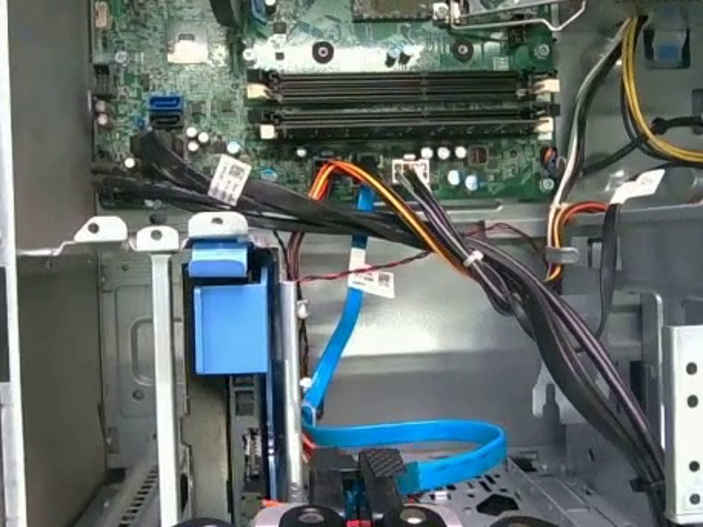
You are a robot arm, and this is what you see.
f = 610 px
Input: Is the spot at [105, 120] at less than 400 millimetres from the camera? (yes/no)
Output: yes
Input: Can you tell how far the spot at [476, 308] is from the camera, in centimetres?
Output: 35.0 centimetres
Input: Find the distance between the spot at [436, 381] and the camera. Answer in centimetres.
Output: 34.8 centimetres
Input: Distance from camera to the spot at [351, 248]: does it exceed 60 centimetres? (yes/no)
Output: no
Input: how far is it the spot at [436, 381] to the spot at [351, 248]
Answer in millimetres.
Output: 111 millimetres
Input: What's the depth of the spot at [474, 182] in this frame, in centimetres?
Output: 32.1 centimetres
